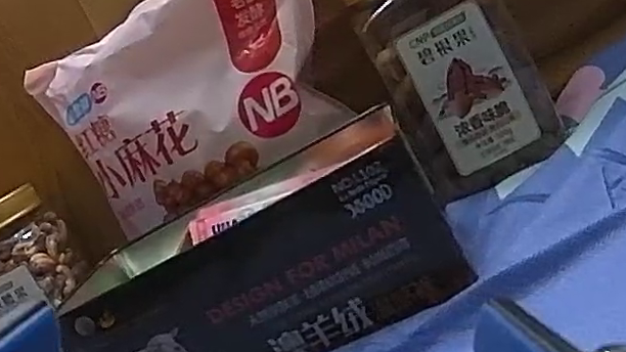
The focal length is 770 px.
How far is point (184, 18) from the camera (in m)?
0.532
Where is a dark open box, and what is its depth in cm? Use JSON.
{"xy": [274, 323], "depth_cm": 35.8}
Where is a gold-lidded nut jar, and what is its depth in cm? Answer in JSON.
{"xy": [13, 257], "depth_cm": 54.4}
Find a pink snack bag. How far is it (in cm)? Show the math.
Position in the image: (192, 108)
Edges: (88, 164), (313, 8)
Apparent span = sqrt((313 - 88)^2 + (164 - 8)^2) = 274 px
True span ≈ 20.2 cm
Depth = focal length * true span / apparent span = 770 * 20.2 / 274 = 56.8 cm
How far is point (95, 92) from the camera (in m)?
0.549
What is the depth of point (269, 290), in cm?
35.5
